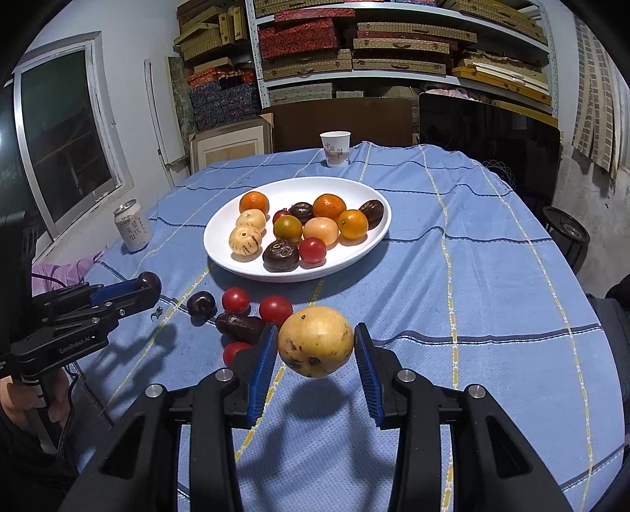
nearer to lens (the spot at (175, 169) / the spot at (396, 201)): spot at (396, 201)
depth reading for the spot at (404, 220) (cm): 34.4
distance the spot at (396, 201) to the spot at (315, 440) (cm): 37.5
distance to the spot at (133, 261) minus distance to the spot at (341, 255) (cm): 6.7
nearer item, the spot at (315, 440) vs the spot at (477, 365): spot at (315, 440)
